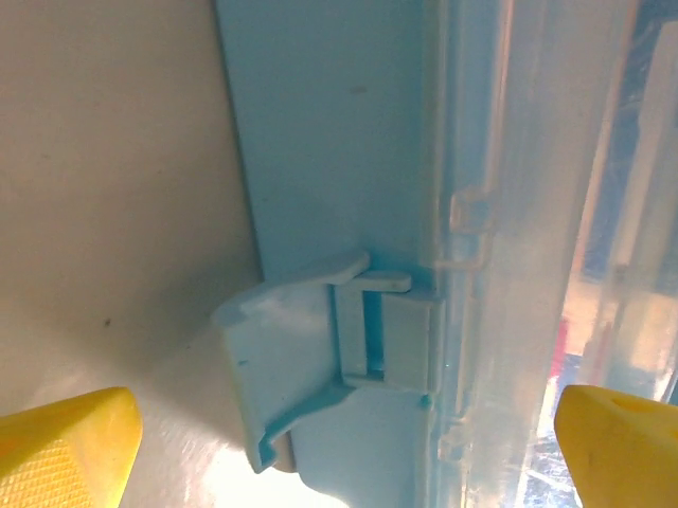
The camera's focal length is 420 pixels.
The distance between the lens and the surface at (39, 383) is 9 cm.
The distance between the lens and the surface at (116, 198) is 10 cm.
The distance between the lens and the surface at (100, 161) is 9 cm.
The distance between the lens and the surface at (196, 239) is 12 cm.
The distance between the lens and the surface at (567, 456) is 9 cm.
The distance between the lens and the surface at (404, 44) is 9 cm.
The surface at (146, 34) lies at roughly 10 cm from the camera.
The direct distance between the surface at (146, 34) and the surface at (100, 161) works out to 3 cm.
